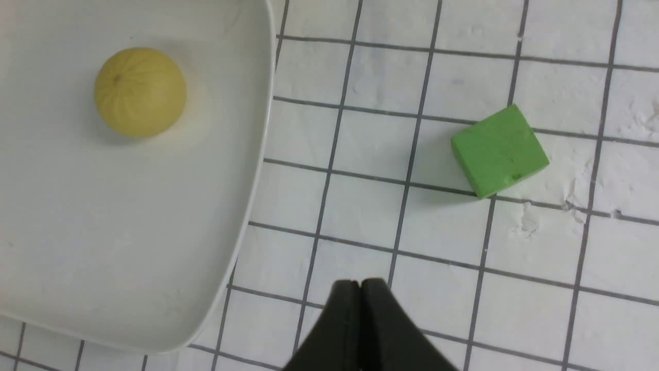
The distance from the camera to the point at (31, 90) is 33.1 cm.
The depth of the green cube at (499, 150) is 22.9 cm.
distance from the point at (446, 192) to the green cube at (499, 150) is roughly 4.7 cm
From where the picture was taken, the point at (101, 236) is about 30.7 cm away.
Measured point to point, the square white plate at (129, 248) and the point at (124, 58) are 11.8 cm apart.
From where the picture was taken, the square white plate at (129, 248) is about 30.1 cm away.
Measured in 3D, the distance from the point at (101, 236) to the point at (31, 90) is 12.1 cm.
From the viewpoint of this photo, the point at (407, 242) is 27.0 cm away.
